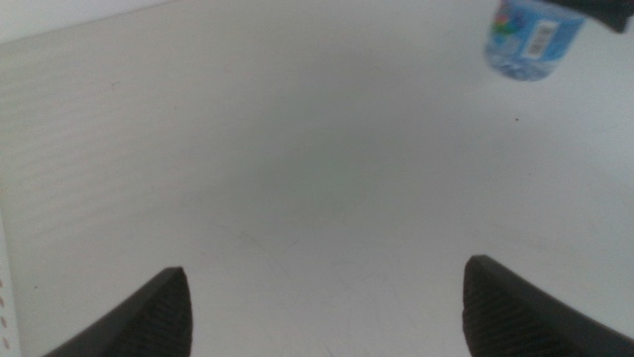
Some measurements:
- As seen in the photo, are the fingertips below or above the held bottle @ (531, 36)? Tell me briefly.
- In the photo, the fingertips are below the held bottle @ (531, 36).
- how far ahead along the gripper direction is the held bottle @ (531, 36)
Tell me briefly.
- 28 cm forward.
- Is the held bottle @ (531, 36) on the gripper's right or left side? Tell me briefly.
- Right!
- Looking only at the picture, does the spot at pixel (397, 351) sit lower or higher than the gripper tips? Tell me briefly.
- In the picture, the spot at pixel (397, 351) appears lower than the gripper tips.
